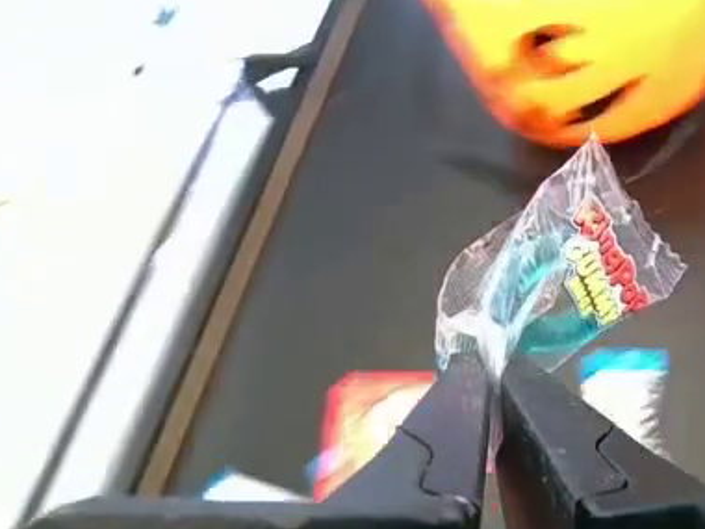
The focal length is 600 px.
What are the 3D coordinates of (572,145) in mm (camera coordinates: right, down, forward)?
(138, -74, 366)

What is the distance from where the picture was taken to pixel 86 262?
2090 mm

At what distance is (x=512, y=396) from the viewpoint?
0.083 meters

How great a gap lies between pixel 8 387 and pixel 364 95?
72.80 inches

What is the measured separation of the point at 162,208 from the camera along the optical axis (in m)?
2.059

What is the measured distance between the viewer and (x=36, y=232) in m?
2.349

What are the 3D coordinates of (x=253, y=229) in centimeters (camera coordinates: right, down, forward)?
(-7.4, -2.6, 46.4)

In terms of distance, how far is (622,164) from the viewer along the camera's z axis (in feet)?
1.131

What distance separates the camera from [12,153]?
2826 millimetres

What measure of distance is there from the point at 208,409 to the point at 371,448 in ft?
0.438

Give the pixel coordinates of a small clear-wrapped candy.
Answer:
[568, 281]

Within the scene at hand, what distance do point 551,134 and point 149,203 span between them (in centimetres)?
193.8

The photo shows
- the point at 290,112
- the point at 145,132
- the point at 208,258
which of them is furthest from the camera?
the point at 145,132

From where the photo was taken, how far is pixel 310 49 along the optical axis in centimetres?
53.1

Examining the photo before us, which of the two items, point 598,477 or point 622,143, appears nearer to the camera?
point 598,477

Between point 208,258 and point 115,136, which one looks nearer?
point 208,258

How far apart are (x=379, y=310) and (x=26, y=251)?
7.462 feet

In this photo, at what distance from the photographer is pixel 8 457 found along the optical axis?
1749 mm
